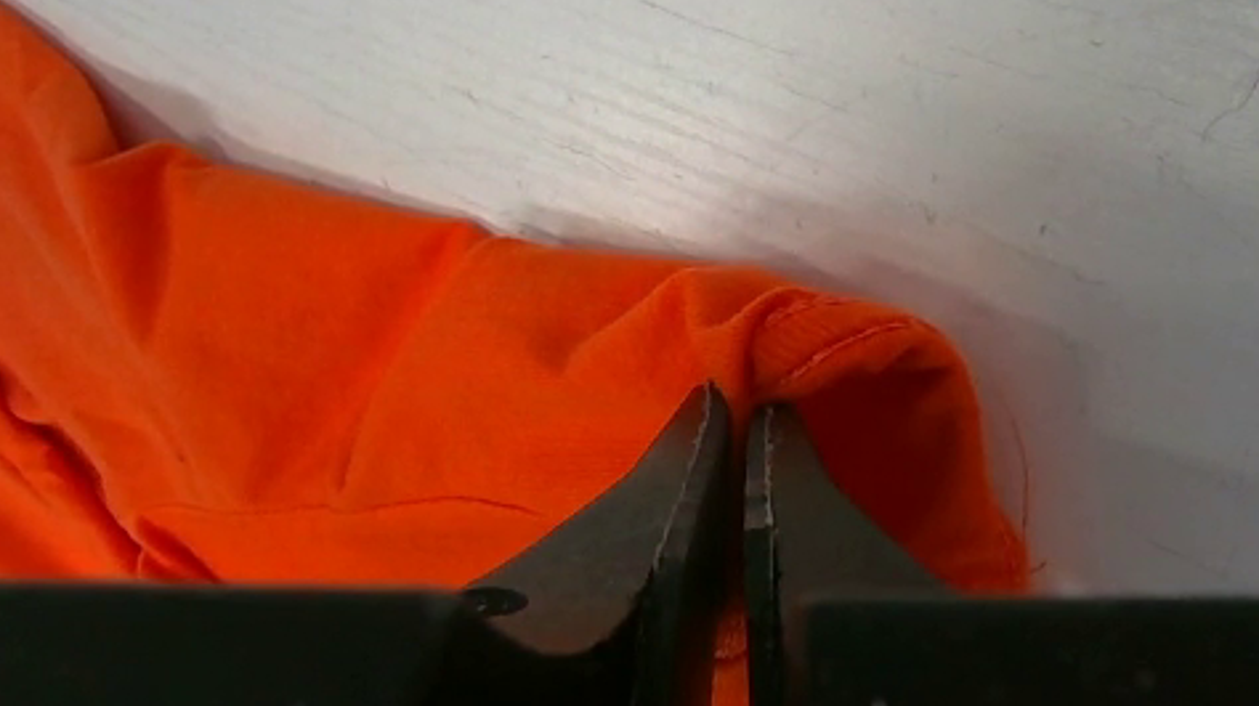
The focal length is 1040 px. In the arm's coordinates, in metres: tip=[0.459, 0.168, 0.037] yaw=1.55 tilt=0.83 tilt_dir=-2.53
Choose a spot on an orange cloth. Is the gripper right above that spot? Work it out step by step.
Orange cloth: at (216, 372)
Where the gripper would land: (816, 375)
Offset right in the image: about -0.137 m
Offset up in the image: about -0.019 m
Image right, in the arm's axes = (cos(yaw), sin(yaw)) = (cos(1.55), sin(1.55)) = (0.021, 1.000)
Image up, in the arm's axes = (-sin(yaw), cos(yaw)) = (-1.000, 0.021)
Move = offset right * image right + offset up * image up = -0.137 * (0.021, 1.000) + (-0.019) * (-1.000, 0.021) = (0.016, -0.137) m
New position = tip + move = (0.459, 0.168) + (0.016, -0.137) = (0.475, 0.031) m
Distance to move = sqrt(0.016^2 + (-0.137)^2) = 0.138 m
Lined up (within 0.02 m)? 0.138 >= 0.02, so no
